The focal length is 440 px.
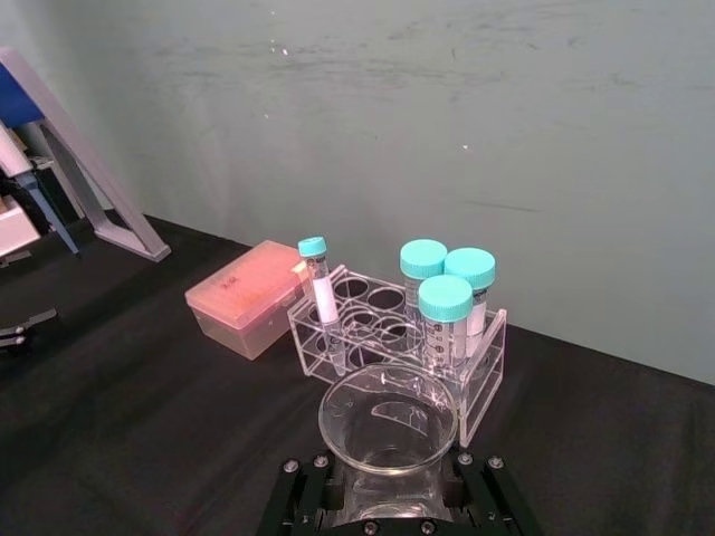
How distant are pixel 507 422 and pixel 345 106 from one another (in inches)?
22.10

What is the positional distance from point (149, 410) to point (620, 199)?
0.586 meters

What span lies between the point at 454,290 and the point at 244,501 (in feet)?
0.688

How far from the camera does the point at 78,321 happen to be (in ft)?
1.666

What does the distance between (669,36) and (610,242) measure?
251mm

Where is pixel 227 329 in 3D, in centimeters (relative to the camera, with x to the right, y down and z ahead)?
(-12.1, 5.7, 41.0)

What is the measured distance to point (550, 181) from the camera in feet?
1.951

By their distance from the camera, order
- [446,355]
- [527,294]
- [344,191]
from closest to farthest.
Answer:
[446,355] < [527,294] < [344,191]

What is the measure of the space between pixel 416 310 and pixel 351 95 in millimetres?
488

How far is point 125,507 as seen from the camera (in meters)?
0.317

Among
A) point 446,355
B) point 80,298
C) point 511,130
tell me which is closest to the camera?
point 446,355

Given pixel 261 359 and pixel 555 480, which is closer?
pixel 555 480

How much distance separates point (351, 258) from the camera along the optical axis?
36.21 inches

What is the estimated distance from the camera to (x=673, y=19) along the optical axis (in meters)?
0.438

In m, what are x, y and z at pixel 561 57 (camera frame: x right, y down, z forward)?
(0.239, -0.247, 0.510)

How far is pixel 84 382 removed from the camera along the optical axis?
1.399 ft

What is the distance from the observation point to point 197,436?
360mm

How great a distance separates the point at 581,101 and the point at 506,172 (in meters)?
0.132

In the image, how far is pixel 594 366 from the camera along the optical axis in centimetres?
35.7

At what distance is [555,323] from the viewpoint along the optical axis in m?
0.713

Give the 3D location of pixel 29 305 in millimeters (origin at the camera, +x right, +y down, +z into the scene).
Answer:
(-412, 46, 548)

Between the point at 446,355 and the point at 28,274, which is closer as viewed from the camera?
the point at 446,355

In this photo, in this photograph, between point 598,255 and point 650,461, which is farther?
point 598,255
